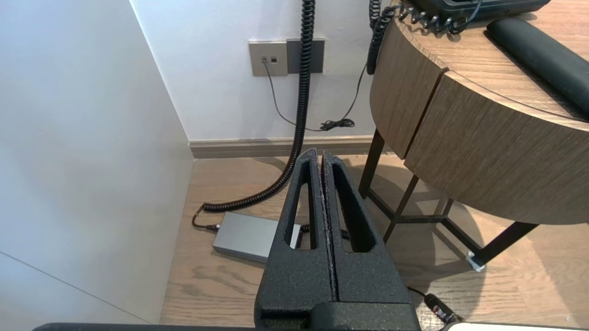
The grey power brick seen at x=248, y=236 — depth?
0.77m

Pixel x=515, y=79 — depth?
0.31m

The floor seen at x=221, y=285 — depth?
0.77m

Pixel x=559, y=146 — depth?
0.27m

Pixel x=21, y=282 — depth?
0.35m

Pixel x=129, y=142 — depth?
0.60m

